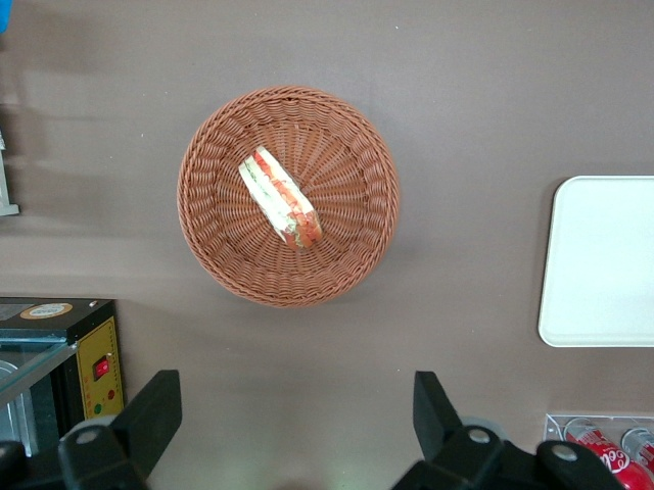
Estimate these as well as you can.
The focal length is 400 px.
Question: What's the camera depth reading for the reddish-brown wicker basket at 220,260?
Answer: 55.7 cm.

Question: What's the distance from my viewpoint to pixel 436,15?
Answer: 52.5 cm.

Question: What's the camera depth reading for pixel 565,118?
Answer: 55.2 cm.

